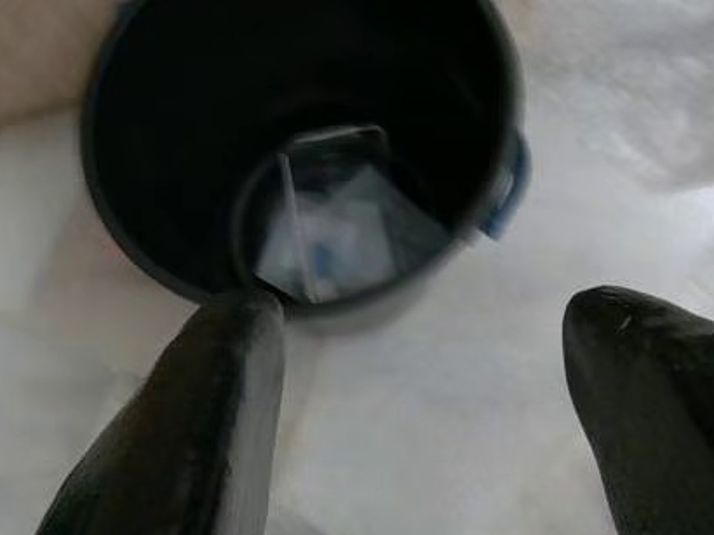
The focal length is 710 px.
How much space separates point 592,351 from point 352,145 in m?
0.655

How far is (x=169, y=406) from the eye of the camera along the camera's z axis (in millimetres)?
66

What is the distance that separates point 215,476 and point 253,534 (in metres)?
0.020

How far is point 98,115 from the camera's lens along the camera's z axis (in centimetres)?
48.2

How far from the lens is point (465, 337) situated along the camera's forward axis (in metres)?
0.695

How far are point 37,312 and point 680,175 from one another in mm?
691

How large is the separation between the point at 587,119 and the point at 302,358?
14.95 inches

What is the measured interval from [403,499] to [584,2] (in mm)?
546

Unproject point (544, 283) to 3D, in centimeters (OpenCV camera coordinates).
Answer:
(18.1, 1.5, 70.1)

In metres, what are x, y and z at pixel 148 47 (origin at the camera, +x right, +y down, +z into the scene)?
(-0.157, -0.165, 0.520)

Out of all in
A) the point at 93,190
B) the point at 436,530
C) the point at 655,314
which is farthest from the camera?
the point at 436,530

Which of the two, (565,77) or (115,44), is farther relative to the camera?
(565,77)

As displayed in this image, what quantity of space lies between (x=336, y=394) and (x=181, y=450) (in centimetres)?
64.1

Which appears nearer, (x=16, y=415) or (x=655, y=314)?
(x=655, y=314)

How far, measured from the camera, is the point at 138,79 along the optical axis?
1.711 ft

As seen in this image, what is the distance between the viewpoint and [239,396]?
7.0 centimetres

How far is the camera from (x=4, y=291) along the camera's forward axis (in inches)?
30.56

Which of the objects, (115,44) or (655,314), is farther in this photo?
(115,44)

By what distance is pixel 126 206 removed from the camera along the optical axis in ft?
1.577

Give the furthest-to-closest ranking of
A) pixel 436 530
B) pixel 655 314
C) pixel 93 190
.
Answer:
pixel 436 530 > pixel 93 190 > pixel 655 314

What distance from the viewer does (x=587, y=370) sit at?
0.096 metres

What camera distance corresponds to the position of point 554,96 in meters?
0.742

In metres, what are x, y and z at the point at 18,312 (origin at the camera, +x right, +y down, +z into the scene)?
(-0.379, 0.051, 0.769)
